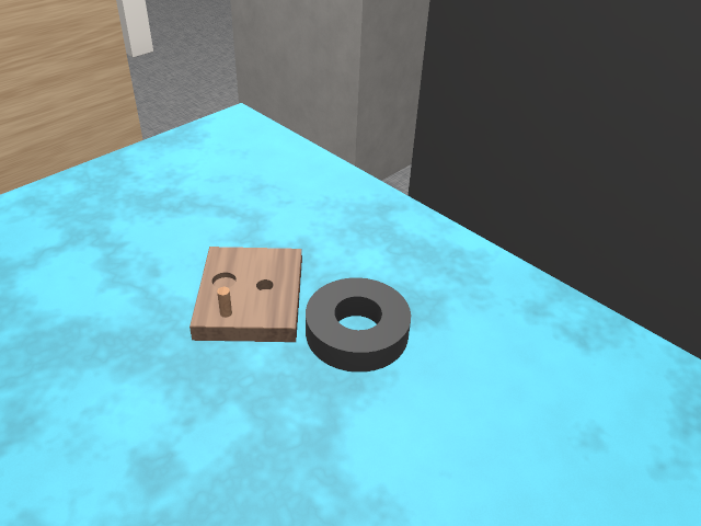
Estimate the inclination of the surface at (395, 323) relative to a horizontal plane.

0°

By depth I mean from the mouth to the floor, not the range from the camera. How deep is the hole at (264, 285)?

0.009 m

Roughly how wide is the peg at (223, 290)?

0.008 m

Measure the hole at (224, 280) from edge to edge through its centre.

0.017 m

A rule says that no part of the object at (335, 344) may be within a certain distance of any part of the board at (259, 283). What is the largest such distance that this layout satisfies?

0.006 m

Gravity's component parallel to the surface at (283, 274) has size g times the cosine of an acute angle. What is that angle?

90°

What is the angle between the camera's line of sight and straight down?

50°

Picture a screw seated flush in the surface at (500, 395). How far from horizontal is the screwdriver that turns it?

90°

